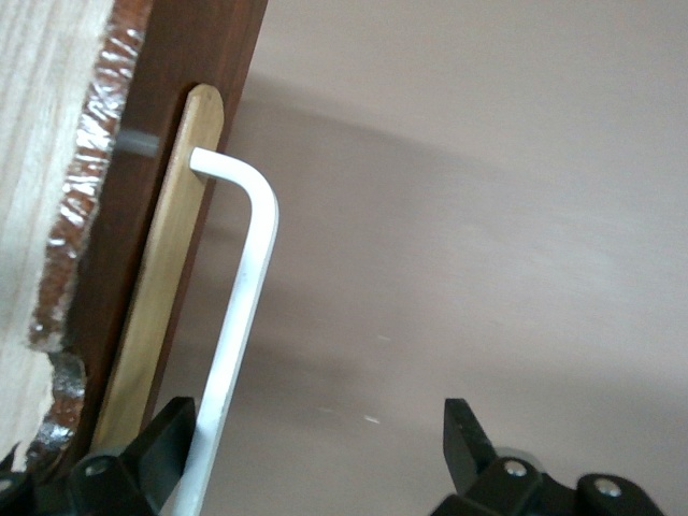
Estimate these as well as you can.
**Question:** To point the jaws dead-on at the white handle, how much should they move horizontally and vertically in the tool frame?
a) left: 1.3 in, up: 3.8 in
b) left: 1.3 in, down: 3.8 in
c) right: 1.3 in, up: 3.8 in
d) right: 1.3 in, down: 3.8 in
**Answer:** a) left: 1.3 in, up: 3.8 in

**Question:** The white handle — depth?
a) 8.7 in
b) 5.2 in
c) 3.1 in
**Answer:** b) 5.2 in

